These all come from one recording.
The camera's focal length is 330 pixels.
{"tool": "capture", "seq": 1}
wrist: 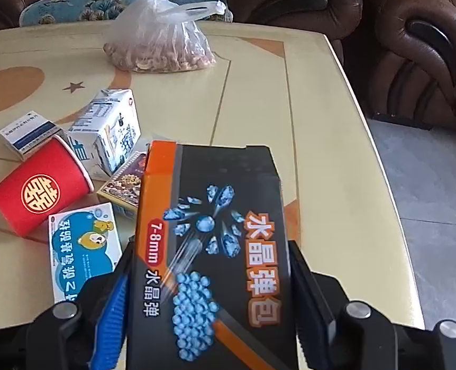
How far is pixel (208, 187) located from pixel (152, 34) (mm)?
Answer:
450 mm
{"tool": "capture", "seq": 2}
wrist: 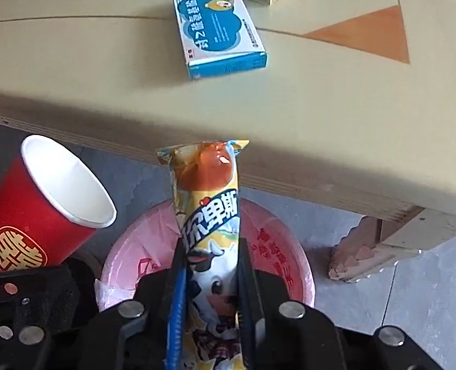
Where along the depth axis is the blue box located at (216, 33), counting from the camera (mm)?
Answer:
232 mm
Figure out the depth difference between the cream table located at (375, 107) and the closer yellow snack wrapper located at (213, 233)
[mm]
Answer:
118 mm
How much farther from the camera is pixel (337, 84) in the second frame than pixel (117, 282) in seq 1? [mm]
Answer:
147 mm
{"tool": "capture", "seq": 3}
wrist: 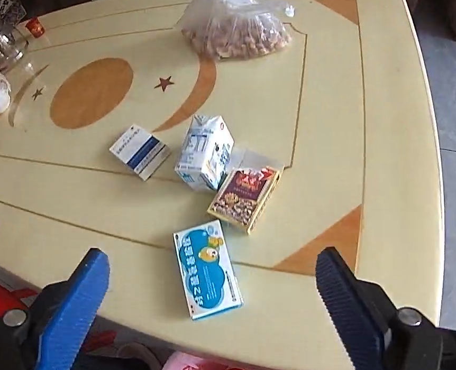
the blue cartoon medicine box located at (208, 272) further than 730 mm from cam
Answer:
no
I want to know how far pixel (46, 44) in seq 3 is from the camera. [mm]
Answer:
773 mm
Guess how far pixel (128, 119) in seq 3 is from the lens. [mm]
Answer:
540 mm
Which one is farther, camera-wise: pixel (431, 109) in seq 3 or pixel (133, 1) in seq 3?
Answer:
pixel (133, 1) in seq 3
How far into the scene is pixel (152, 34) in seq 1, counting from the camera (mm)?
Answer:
474 mm
